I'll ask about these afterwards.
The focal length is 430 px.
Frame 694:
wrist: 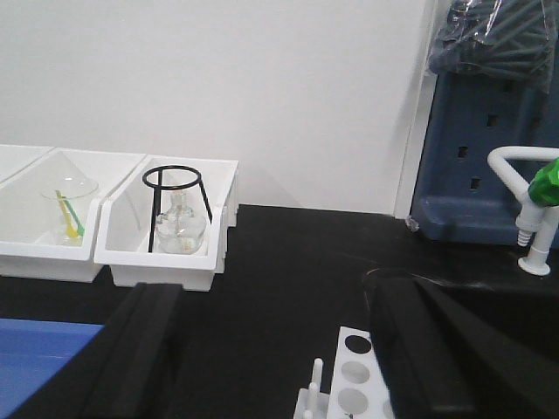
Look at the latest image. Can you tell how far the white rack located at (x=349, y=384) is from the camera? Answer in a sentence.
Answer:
From the lens, the white rack located at (x=349, y=384) is about 341mm away.
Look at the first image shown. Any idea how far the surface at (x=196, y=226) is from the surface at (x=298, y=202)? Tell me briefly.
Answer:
Straight-line distance, the surface at (x=196, y=226) to the surface at (x=298, y=202): 241mm.
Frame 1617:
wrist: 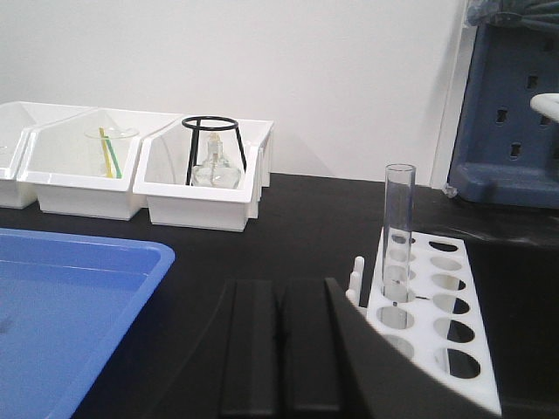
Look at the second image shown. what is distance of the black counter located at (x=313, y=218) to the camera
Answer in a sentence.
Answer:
The camera is separated from the black counter located at (x=313, y=218) by 629mm.
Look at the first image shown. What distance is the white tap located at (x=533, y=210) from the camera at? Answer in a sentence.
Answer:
The white tap located at (x=533, y=210) lies at roughly 456mm from the camera.
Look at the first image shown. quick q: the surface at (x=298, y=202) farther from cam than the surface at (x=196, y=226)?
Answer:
yes
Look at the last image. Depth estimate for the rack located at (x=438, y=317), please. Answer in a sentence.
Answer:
As far as I can tell, the rack located at (x=438, y=317) is 264mm from the camera.
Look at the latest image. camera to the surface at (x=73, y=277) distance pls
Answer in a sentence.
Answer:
In camera coordinates, the surface at (x=73, y=277) has a depth of 455mm.
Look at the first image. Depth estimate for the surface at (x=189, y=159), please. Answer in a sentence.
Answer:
From where the picture was taken, the surface at (x=189, y=159) is about 723mm away.
